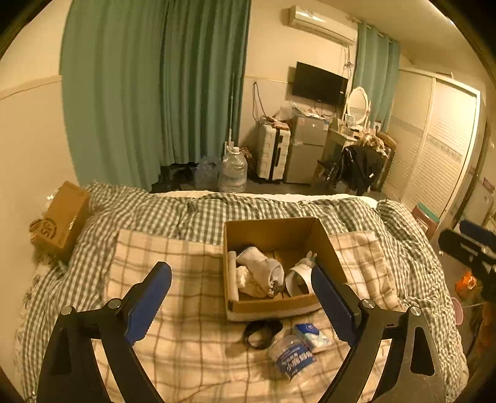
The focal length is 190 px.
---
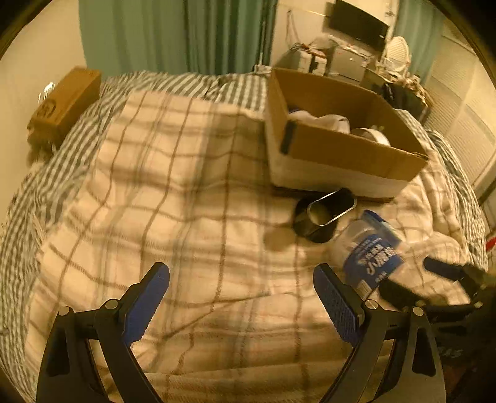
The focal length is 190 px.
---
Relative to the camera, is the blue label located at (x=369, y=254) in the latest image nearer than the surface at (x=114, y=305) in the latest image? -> No
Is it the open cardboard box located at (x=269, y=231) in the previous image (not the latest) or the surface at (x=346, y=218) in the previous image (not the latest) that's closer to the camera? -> The open cardboard box located at (x=269, y=231) in the previous image (not the latest) is closer.
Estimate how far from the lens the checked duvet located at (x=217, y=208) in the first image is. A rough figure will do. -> It's 22 in away.
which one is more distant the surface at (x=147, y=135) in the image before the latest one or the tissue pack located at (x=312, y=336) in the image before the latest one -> the surface at (x=147, y=135) in the image before the latest one
